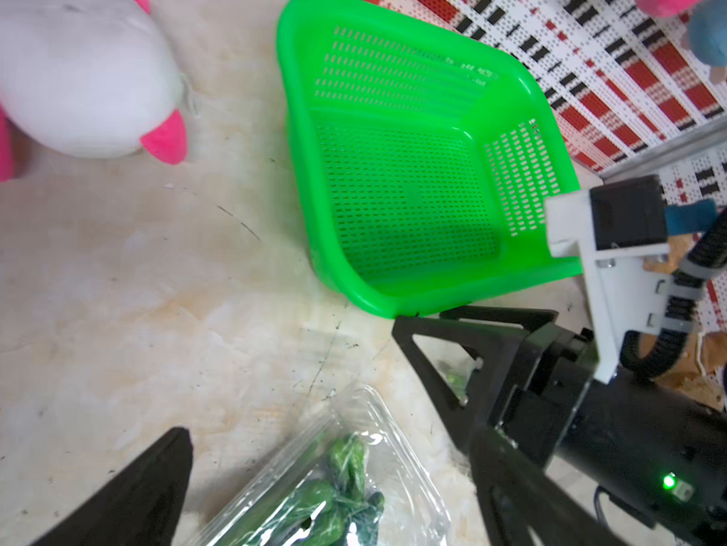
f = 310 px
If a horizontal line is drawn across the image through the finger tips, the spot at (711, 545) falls below it.
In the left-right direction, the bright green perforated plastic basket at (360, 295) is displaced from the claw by 2 cm right.
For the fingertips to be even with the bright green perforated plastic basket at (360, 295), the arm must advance 12 cm.
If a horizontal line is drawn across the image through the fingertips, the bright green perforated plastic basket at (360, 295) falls above it.
